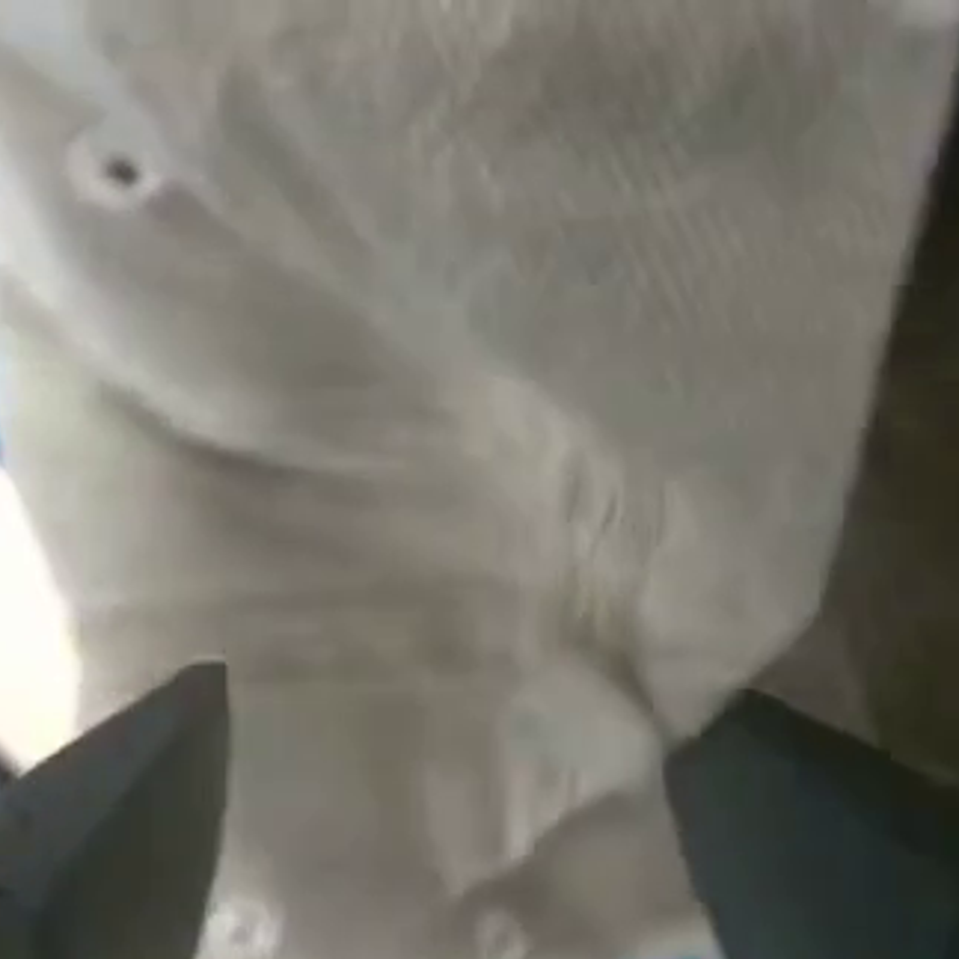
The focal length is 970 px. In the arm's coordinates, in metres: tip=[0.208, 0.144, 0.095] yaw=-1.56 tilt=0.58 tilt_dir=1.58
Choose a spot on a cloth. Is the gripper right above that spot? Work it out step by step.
Cloth: at (622, 357)
Going straight down, the gripper lands at: (461, 696)
Offset right in the picture ≈ 0.017 m
Offset up in the picture ≈ 0.042 m
Picture right, in the arm's axes = (cos(yaw), sin(yaw)) = (cos(-1.56), sin(-1.56)) = (0.011, -1.000)
Picture up, in the arm's axes = (-sin(yaw), cos(yaw)) = (1.000, 0.011)
Move = offset right · picture right + offset up · picture up = 0.017 · (0.011, -1.000) + 0.042 · (1.000, 0.011) = (0.042, -0.017) m
Target = tip + move = (0.208, 0.144) + (0.042, -0.017) = (0.250, 0.127) m
Distance to move = √(0.042² + (-0.017)²) = 0.045 m
Lined up (within 0.02 m)? 0.045 ≥ 0.02, so no
